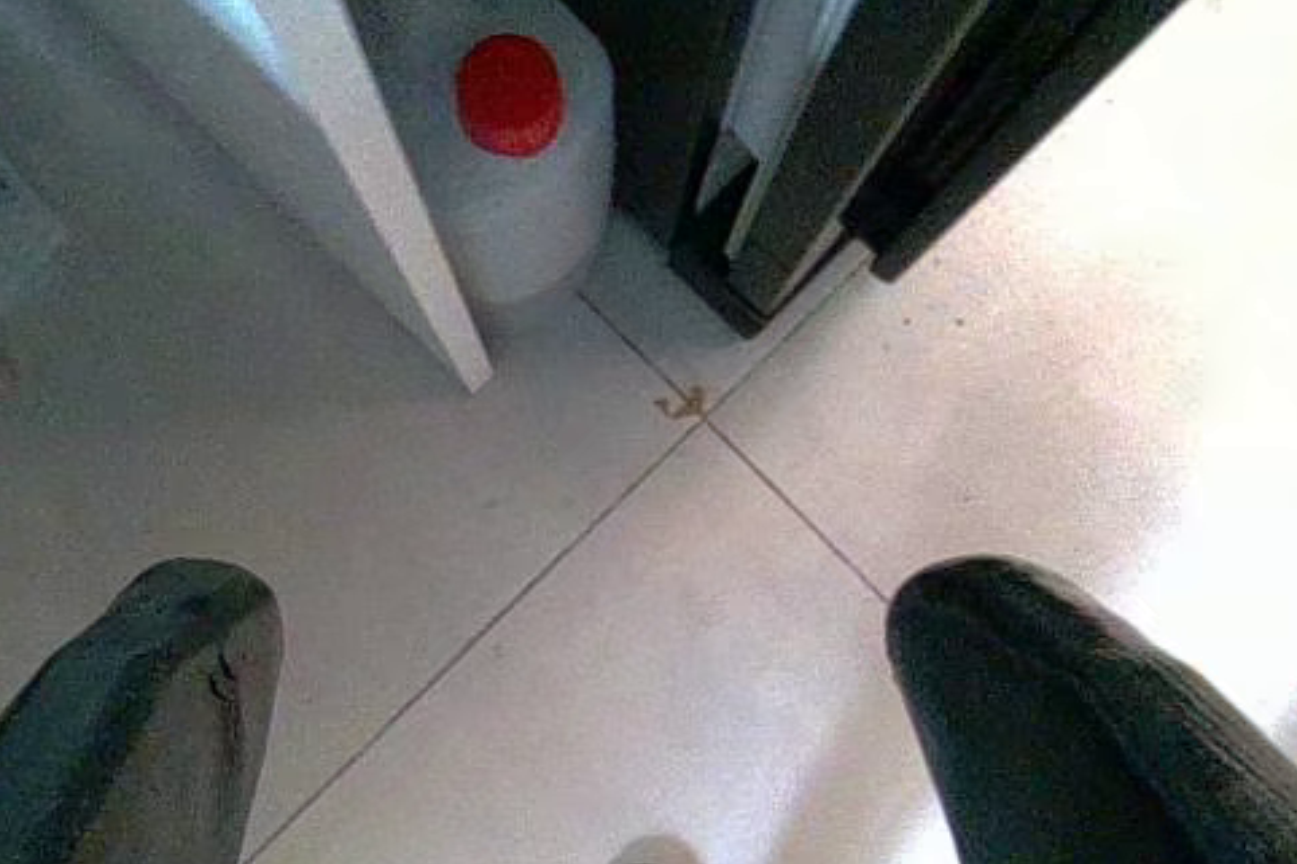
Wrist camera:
How wide is the red cap, so I know how far to open the claw? Measure in mm. A rough figure will do.
Answer:
For the red cap, the width is 42 mm.
Estimate how far the red cap lies from the pale plastic jug in the physical scene. Measure in mm. A rough figure will do.
Answer:
The distance of the pale plastic jug from the red cap is about 23 mm.
Guess how far the pale plastic jug is from the lens. Measure in mm. A rough figure will do.
Answer:
The depth of the pale plastic jug is 445 mm.
What depth does the camera see the red cap at? Measure in mm. A rough figure will do.
Answer:
Looking through the camera, the red cap is about 429 mm away.
